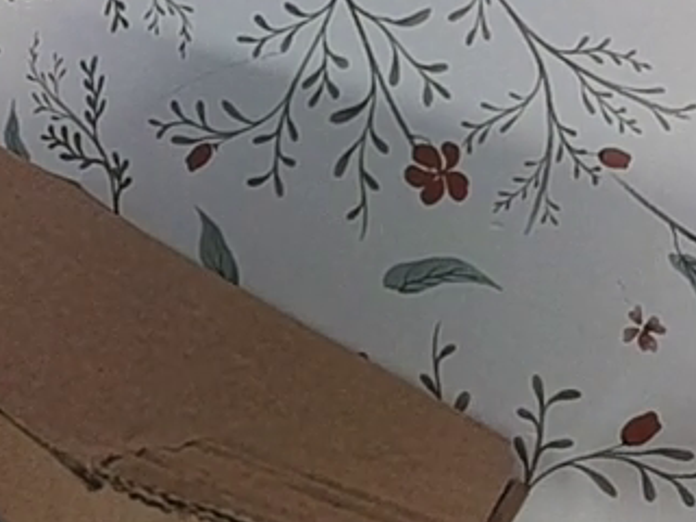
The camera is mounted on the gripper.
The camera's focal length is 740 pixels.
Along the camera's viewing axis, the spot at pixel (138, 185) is 24 cm out.
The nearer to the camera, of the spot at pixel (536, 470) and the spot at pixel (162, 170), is the spot at pixel (536, 470).
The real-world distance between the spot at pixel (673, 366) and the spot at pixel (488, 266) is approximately 6 cm.
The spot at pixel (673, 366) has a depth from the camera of 17 cm.
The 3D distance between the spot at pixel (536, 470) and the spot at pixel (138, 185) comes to 15 cm.
